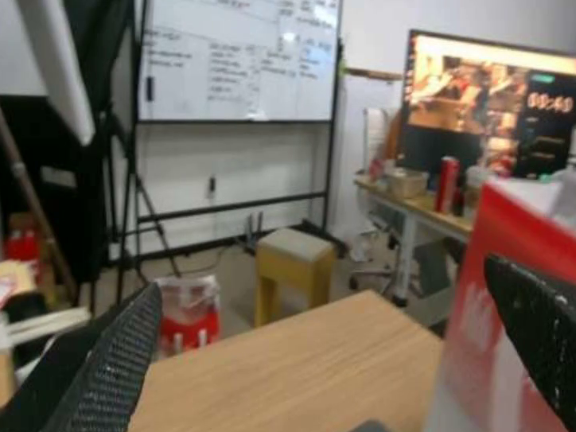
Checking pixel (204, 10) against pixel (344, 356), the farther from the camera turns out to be pixel (204, 10).
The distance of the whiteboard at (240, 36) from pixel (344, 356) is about 206 cm.
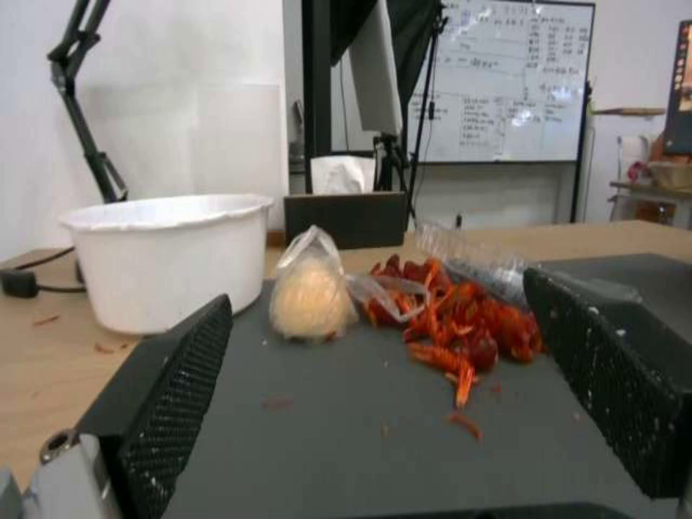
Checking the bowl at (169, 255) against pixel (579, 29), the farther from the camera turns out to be pixel (579, 29).
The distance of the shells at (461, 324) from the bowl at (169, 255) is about 28 cm.
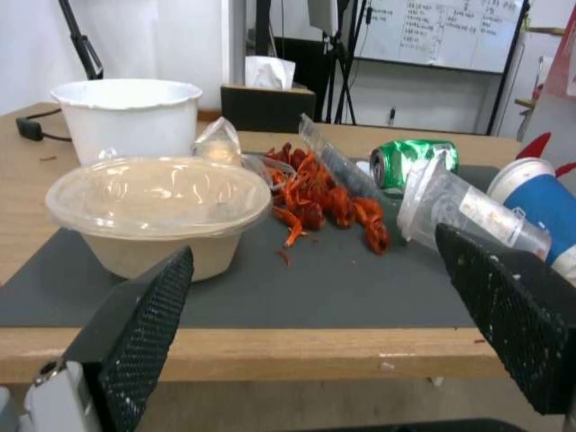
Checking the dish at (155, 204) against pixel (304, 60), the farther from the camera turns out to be pixel (304, 60).
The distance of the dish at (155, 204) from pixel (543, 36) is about 343 cm.
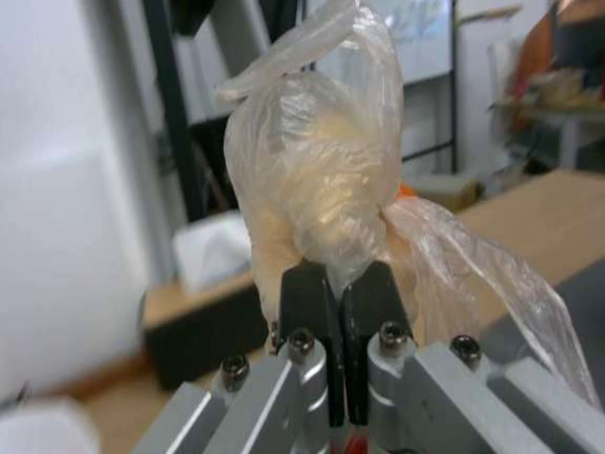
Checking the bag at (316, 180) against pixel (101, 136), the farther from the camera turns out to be pixel (101, 136).
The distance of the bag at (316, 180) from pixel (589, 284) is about 48 cm.
